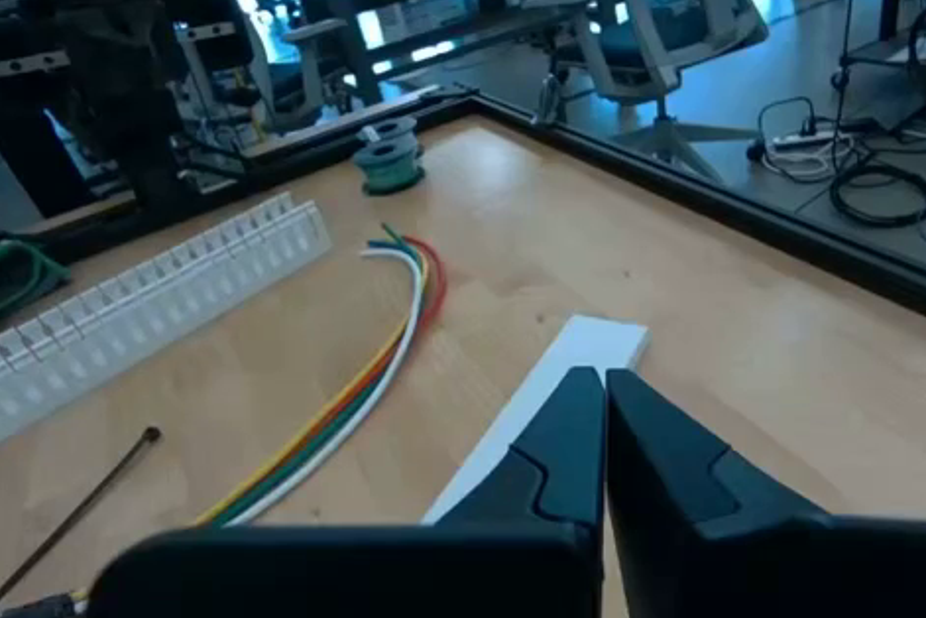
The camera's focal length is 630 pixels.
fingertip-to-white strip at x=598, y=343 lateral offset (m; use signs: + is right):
0.027
